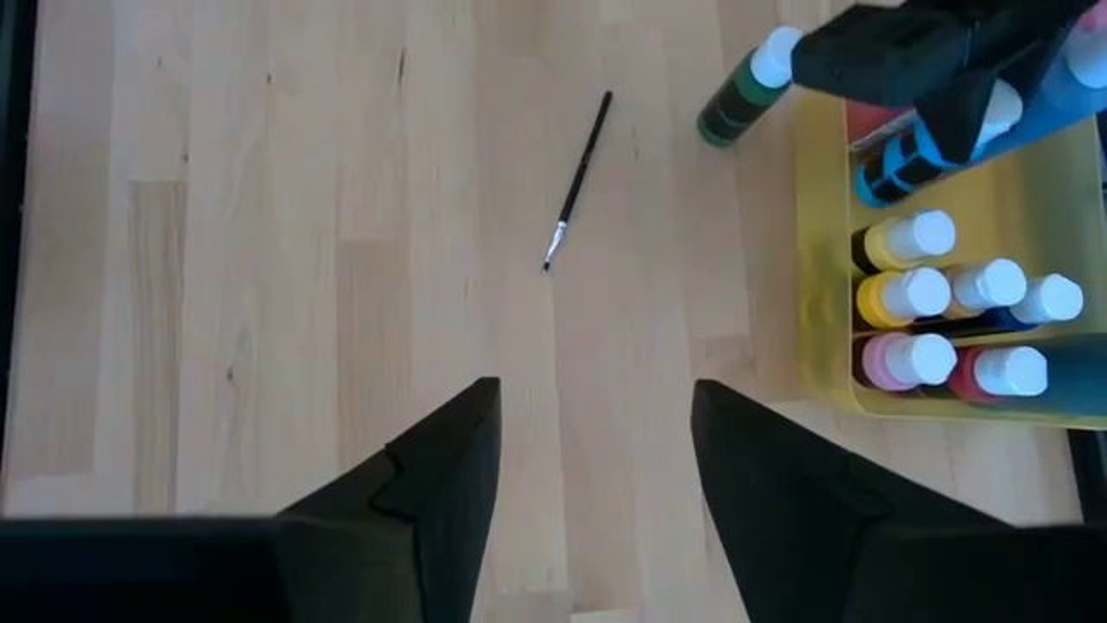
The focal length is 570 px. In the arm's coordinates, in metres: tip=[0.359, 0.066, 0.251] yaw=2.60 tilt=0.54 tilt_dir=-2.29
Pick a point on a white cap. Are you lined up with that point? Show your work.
White cap: pixel (1009, 369)
Spot straight below the gripper: (523, 403)
Offset right in the picture ≈ 0.261 m
Offset up in the picture ≈ 0.020 m
Picture right, in the arm's axes = (cos(yaw), sin(yaw)) = (cos(2.60), sin(2.60)) = (-0.857, 0.516)
Picture up, in the arm's axes = (-sin(yaw), cos(yaw)) = (-0.516, -0.857)
Move = offset right * picture right + offset up * picture up = 0.261 * (-0.857, 0.516) + 0.020 * (-0.516, -0.857) = (-0.234, 0.118) m
Goal = tip + move = (0.359, 0.066) + (-0.234, 0.118) = (0.125, 0.184) m
Length of the move = sqrt((-0.234)^2 + 0.118^2) = 0.262 m
Lined up (within 0.02 m)? 0.262 >= 0.02, so no
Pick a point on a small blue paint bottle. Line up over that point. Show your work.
Small blue paint bottle: pixel (908, 163)
Spot straight below the gripper: (523, 403)
Offset right in the picture ≈ 0.236 m
Offset up in the picture ≈ 0.150 m
Picture right, in the arm's axes = (cos(yaw), sin(yaw)) = (cos(2.60), sin(2.60)) = (-0.857, 0.516)
Picture up, in the arm's axes = (-sin(yaw), cos(yaw)) = (-0.516, -0.857)
Move = offset right * picture right + offset up * picture up = 0.236 * (-0.857, 0.516) + 0.150 * (-0.516, -0.857) = (-0.280, -0.007) m
Goal = tip + move = (0.359, 0.066) + (-0.280, -0.007) = (0.079, 0.059) m
Length of the move = sqrt((-0.280)^2 + (-0.007)^2) = 0.280 m
Already lined up (within 0.02 m)? 0.280 >= 0.02, so no
